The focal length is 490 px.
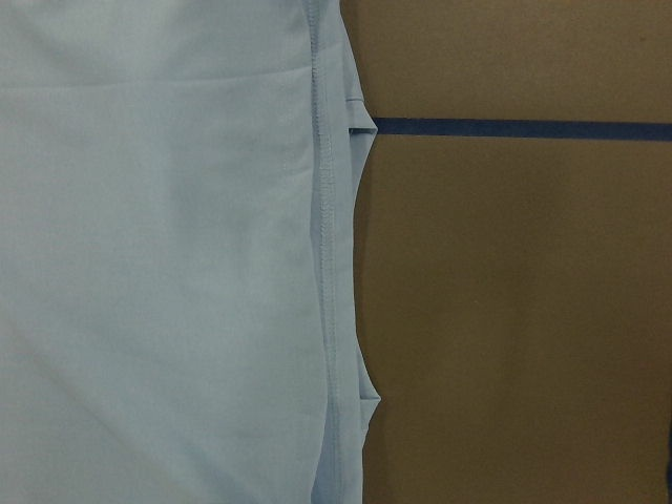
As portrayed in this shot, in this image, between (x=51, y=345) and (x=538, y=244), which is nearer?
(x=538, y=244)

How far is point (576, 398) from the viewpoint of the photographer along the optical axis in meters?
0.275

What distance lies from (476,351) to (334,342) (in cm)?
8.3

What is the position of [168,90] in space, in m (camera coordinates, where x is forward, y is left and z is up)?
(0.304, 0.106, 0.100)

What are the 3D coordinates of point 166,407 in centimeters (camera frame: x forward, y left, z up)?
(30.4, 10.7, -9.9)

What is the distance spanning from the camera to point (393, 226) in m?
0.288

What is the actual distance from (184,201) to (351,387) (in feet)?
0.504

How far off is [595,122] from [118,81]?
0.290 meters

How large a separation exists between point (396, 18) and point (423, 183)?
99mm

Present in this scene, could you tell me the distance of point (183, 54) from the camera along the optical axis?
30.4 cm

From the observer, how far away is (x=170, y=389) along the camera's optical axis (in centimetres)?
30.3

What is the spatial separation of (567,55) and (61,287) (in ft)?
1.113

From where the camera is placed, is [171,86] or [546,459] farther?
[171,86]

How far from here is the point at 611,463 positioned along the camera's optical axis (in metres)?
0.272

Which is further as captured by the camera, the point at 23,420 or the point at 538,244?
the point at 23,420

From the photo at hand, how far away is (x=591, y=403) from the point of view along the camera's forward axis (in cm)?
27.4

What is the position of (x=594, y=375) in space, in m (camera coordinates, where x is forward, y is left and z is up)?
(0.274, -0.145, -0.071)

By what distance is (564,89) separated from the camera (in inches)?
10.84

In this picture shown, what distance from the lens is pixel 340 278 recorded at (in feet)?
0.951

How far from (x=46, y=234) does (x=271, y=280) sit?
15.3 cm

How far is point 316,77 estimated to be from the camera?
290mm
